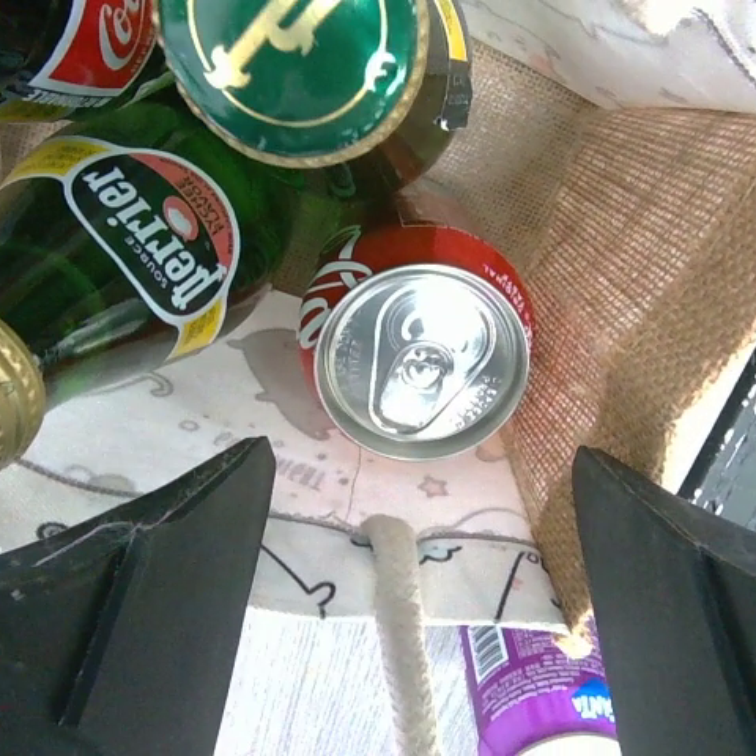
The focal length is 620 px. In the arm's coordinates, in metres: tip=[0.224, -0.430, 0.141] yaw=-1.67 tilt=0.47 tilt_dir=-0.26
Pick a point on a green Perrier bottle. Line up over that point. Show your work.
Green Perrier bottle: at (131, 243)
Where the gripper would land: (417, 427)
Error right in the picture ≈ -0.056 m
Error up in the picture ≈ 0.052 m
Picture right, in the arm's axes = (cos(yaw), sin(yaw)) = (cos(-1.67), sin(-1.67)) = (-0.099, -0.995)
Picture up, in the arm's axes = (-sin(yaw), cos(yaw)) = (0.995, -0.099)
Move = error right × picture right + error up × picture up = -0.056 × (-0.099, -0.995) + 0.052 × (0.995, -0.099) = (0.057, 0.051) m
Target = tip + move = (0.224, -0.430) + (0.057, 0.051) = (0.281, -0.379) m
Distance to move = √(0.057² + 0.051²) = 0.076 m
Lined up before the move (within 0.02 m)? 0.076 ≥ 0.02, so no
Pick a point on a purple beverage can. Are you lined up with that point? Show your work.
Purple beverage can: at (541, 701)
Where the gripper would land: (417, 427)
Error right in the picture ≈ 0.049 m
Error up in the picture ≈ -0.129 m
Picture right, in the arm's axes = (cos(yaw), sin(yaw)) = (cos(-1.67), sin(-1.67)) = (-0.099, -0.995)
Picture up, in the arm's axes = (-sin(yaw), cos(yaw)) = (0.995, -0.099)
Move = error right × picture right + error up × picture up = 0.049 × (-0.099, -0.995) + (-0.129) × (0.995, -0.099) = (-0.133, -0.036) m
Target = tip + move = (0.224, -0.430) + (-0.133, -0.036) = (0.091, -0.466) m
Distance to move = √((-0.133)² + (-0.036)²) = 0.138 m
Lined up (within 0.02 m)? 0.138 ≥ 0.02, so no
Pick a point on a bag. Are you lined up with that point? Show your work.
Bag: at (635, 161)
Where the gripper would land: (417, 427)
Error right in the picture ≈ 0.061 m
Error up in the picture ≈ 0.064 m
Picture right, in the arm's axes = (cos(yaw), sin(yaw)) = (cos(-1.67), sin(-1.67)) = (-0.099, -0.995)
Picture up, in the arm's axes = (-sin(yaw), cos(yaw)) = (0.995, -0.099)
Move = error right × picture right + error up × picture up = 0.061 × (-0.099, -0.995) + 0.064 × (0.995, -0.099) = (0.058, -0.067) m
Target = tip + move = (0.224, -0.430) + (0.058, -0.067) = (0.282, -0.497) m
Distance to move = √(0.058² + (-0.067)²) = 0.089 m
Lined up (within 0.02 m)? 0.089 ≥ 0.02, so no
